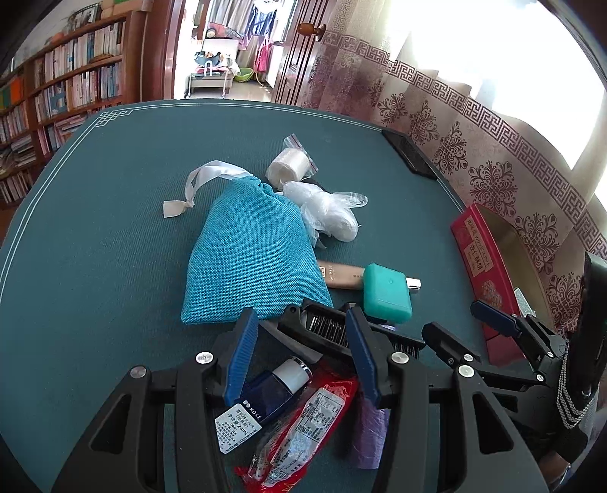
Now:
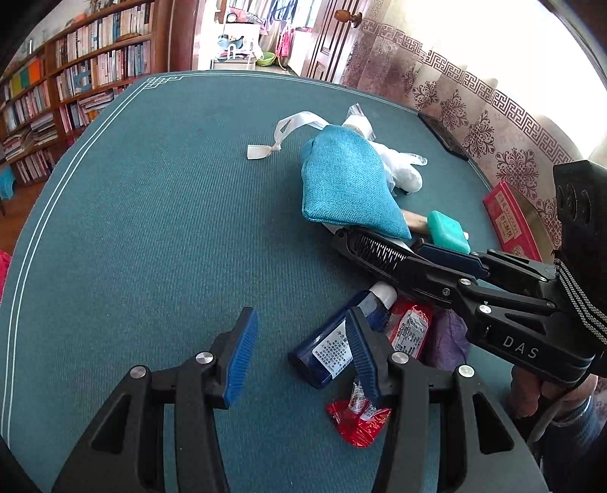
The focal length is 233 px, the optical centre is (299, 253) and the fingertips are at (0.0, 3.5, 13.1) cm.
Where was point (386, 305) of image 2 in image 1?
[291, 386]
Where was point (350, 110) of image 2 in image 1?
[285, 143]
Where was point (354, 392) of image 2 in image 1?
[253, 463]
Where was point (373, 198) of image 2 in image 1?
[267, 281]
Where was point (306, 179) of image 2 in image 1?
[188, 272]
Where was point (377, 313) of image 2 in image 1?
[279, 396]
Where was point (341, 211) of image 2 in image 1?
[222, 310]
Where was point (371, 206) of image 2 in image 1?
[265, 291]
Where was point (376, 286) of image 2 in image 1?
[283, 365]
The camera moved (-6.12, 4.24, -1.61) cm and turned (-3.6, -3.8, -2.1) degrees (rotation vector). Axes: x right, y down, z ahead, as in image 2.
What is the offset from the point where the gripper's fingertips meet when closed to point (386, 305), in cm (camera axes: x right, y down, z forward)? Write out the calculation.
Same point in image 1: (291, 386)
Lens distortion: too large to triangulate
Estimated depth ≈ 14.7 cm
Right of the camera ≈ 5.8 cm
Down from the camera ≈ 3.5 cm
Offset = (right, down, depth) − fingertips = (5.8, 3.5, 14.7) − (0.0, 3.5, 13.1) = (5.8, 0.0, 1.6) cm
Between the fingers? no
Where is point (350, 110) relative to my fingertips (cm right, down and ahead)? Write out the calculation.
Same point in image 1: (285, 143)
Lens distortion: too large to triangulate
Estimated depth ≈ 26.0 cm
Right of the camera ≈ 6.7 cm
Down from the camera ≈ -18.8 cm
Offset = (right, down, depth) − fingertips = (6.7, -18.8, 26.0) − (0.0, 3.5, 13.1) = (6.7, -22.3, 12.9) cm
Between the fingers? no
